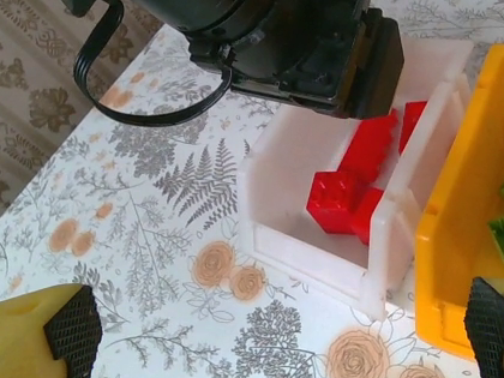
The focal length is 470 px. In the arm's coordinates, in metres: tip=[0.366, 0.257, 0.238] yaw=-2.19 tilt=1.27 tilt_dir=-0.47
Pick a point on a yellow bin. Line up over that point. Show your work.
Yellow bin: at (454, 191)
Going straight down, the gripper lands: below the picture
Error right in the picture ≈ 0.036 m
Error up in the picture ≈ 0.112 m
Picture right, in the arm's axes = (cos(yaw), sin(yaw)) = (cos(-2.19), sin(-2.19)) = (-0.580, -0.814)
Picture up, in the arm's axes = (-sin(yaw), cos(yaw)) = (0.814, -0.580)
Move = error right × picture right + error up × picture up = 0.036 × (-0.580, -0.814) + 0.112 × (0.814, -0.580) = (0.070, -0.094) m
Goal = tip + move = (0.366, 0.257) + (0.070, -0.094) = (0.436, 0.163) m
Length of the move = √(0.070² + (-0.094)²) = 0.117 m
Already lined up (within 0.02 m)? 0.117 ≥ 0.02, so no
